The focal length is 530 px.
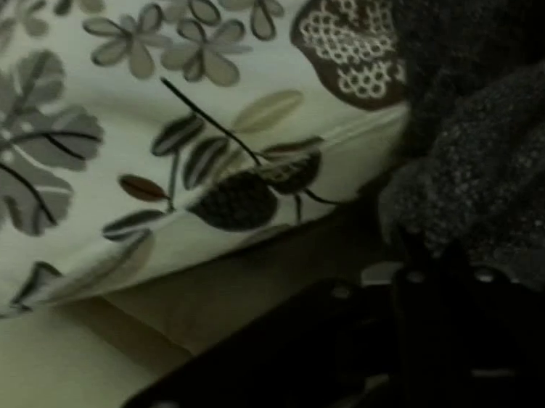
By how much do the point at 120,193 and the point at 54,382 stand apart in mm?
272

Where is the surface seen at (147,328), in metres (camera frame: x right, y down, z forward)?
(-0.101, 0.103, 0.456)

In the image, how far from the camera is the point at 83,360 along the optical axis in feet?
1.706

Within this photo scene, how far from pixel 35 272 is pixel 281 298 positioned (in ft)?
0.584

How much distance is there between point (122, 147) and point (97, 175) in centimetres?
2.2

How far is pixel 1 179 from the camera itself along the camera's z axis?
1.080ft

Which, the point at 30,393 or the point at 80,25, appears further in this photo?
the point at 30,393

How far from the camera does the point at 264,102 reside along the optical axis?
1.030 feet

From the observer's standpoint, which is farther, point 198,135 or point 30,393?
point 30,393

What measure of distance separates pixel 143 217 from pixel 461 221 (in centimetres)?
23.1

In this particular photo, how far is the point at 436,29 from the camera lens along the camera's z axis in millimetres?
304

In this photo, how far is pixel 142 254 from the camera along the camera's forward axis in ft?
1.135

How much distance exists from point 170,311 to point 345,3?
26.4cm

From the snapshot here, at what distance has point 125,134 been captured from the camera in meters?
0.319

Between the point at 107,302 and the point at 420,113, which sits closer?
the point at 420,113

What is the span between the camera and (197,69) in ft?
1.022

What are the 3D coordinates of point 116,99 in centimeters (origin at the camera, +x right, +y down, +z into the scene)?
(-8.9, -6.0, 31.5)

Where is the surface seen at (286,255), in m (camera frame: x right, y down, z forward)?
(0.012, 0.043, 0.448)

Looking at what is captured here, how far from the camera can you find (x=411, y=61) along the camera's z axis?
1.021ft

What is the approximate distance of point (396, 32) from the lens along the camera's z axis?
12.42 inches
